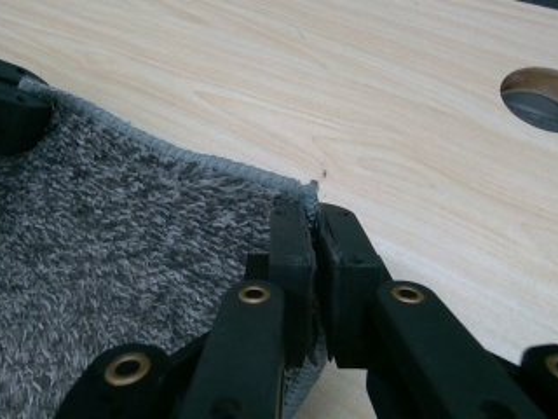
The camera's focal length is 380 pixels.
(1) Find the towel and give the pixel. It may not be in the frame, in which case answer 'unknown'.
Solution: (98,262)
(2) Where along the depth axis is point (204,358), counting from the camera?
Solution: Close to 5.4 centimeters.
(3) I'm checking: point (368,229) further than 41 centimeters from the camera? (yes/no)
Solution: No
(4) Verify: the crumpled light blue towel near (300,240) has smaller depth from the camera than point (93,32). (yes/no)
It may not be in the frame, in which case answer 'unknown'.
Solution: unknown
